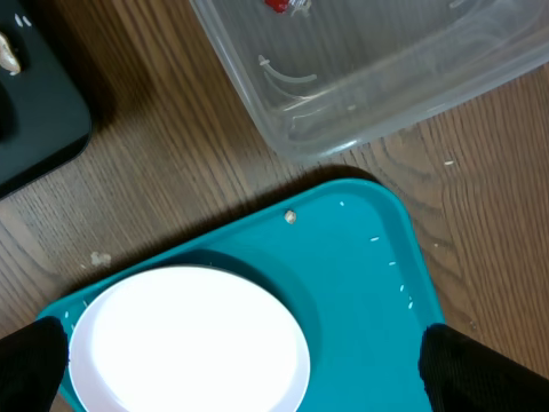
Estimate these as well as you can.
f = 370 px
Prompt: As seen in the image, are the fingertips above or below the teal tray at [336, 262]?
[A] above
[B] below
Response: B

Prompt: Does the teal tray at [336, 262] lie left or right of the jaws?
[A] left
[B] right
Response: B

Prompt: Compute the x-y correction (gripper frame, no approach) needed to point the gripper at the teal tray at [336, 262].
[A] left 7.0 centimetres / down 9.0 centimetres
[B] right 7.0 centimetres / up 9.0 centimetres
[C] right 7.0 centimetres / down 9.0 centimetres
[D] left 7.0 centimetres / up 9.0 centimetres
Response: C

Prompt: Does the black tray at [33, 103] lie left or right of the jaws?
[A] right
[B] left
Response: B

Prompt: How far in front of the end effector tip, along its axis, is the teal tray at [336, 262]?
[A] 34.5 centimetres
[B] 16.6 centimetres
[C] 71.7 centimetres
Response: B

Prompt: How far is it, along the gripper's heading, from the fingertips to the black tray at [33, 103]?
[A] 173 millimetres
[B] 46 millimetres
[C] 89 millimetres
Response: A

